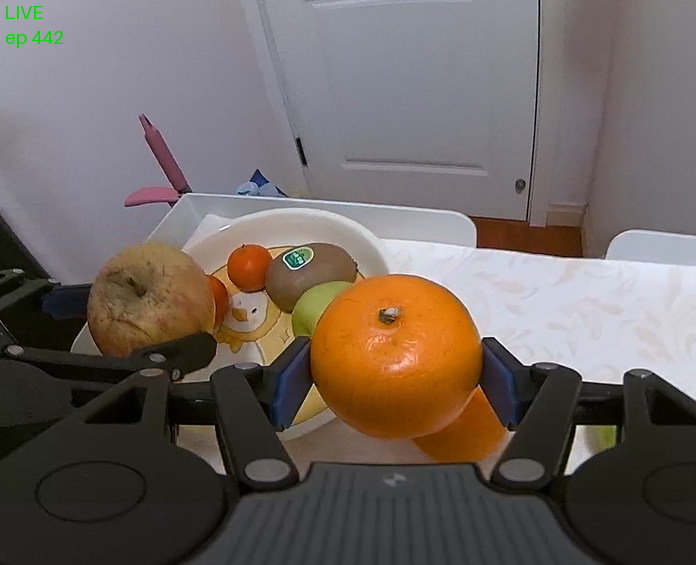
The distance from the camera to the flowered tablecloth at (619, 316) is 263mm.
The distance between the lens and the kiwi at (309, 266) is 295mm.
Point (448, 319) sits 121mm from the camera.
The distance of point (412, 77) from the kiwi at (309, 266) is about 1003mm.
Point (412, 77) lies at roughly 1104mm from the camera.
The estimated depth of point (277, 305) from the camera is 309mm.
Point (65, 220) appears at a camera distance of 708mm.
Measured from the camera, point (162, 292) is 196mm away.
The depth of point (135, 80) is 796mm.
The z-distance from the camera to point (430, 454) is 222mm.
